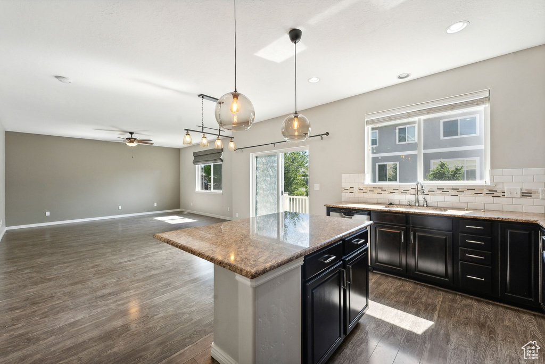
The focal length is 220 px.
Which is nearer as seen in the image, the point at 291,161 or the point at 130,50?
the point at 130,50

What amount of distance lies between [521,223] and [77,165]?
10.1 metres

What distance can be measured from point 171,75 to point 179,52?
2.18 ft

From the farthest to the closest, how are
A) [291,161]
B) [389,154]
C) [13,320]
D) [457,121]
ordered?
[291,161], [389,154], [457,121], [13,320]

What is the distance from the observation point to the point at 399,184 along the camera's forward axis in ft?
11.3

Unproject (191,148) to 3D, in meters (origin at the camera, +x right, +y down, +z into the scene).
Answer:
(-3.23, -1.32, 8.90)

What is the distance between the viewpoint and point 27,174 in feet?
20.9

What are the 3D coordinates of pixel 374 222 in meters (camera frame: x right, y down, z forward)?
(1.39, 0.55, 3.06)

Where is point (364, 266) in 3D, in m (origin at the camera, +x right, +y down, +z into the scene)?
(0.82, 0.76, 2.01)

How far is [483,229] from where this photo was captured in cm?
235

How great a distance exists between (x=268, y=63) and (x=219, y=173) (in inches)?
211

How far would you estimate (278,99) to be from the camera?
13.4ft

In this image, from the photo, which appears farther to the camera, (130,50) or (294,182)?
(294,182)

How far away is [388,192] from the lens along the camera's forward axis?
11.6ft

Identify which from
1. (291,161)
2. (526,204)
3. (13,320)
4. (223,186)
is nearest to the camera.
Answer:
(13,320)

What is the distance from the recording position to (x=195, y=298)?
2.55 m

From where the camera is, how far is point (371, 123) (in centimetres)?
373

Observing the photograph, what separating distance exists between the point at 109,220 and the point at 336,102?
307 inches

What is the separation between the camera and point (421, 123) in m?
3.34

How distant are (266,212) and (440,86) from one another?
4.14m

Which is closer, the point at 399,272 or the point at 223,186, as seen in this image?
the point at 399,272

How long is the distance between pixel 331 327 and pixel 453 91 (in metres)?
3.31

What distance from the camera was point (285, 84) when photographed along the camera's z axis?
3432 mm
